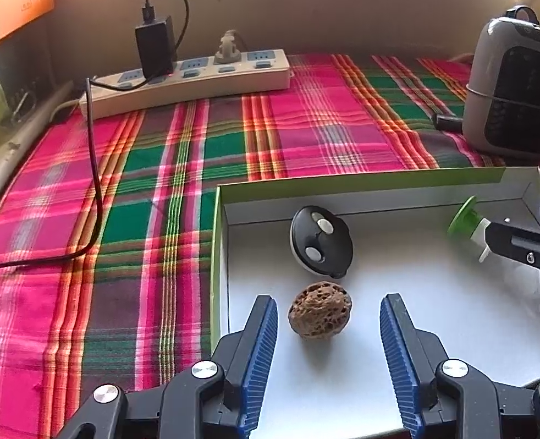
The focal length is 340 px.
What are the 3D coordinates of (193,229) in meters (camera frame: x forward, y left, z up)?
(0.225, 0.052, -0.007)

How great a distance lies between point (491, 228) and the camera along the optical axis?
0.151 meters

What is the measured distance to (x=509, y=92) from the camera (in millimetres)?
216

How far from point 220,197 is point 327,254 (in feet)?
0.231

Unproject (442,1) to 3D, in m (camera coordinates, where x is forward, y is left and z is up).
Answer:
(0.408, -0.260, 0.354)

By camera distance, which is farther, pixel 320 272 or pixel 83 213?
pixel 83 213

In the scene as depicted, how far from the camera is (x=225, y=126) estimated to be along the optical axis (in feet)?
1.024

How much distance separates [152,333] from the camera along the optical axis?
0.577ft

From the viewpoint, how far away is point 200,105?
1.147ft

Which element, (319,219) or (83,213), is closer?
(319,219)

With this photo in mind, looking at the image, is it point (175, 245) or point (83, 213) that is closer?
point (175, 245)

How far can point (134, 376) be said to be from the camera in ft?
0.519

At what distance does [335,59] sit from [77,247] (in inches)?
15.65

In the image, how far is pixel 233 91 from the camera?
35.8cm

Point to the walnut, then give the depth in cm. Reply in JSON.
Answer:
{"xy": [319, 311], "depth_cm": 14.9}

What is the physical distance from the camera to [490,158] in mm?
261

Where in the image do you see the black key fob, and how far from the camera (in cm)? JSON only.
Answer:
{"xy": [322, 245], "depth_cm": 18.6}

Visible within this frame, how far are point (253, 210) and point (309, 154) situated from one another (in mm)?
87

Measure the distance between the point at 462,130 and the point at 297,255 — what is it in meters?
0.214
